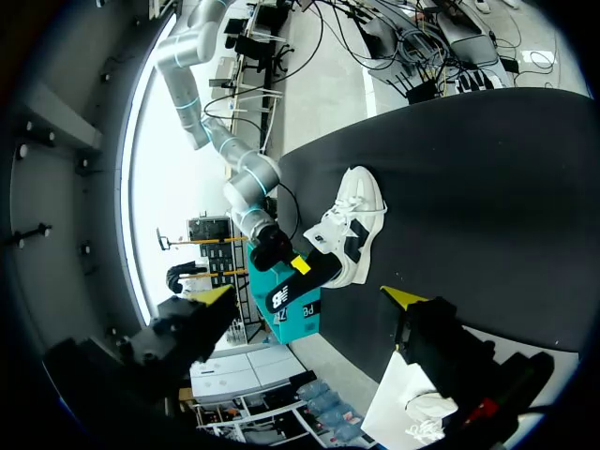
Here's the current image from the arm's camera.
(1) Is it point [374, 135] or point [303, 167] that's farther from the camera?
A: point [374, 135] B: point [303, 167]
Solution: B
(2) What's the range from the camera to point [262, 82]?
A: 4538 mm B: 3044 mm
Solution: B
(3) How far back from the lens is point [403, 330]?
A: 67 mm B: 48 mm
Solution: A
(4) Can you tell how far point [194, 205] is from the camera?
A: 2837 mm B: 1776 mm C: 1112 mm
Solution: A
(5) is the camera less than 6000 mm away from point [291, 112]
A: Yes B: No
Solution: A
(6) Estimate depth: point [461, 125].
A: 221 mm B: 377 mm
Solution: A
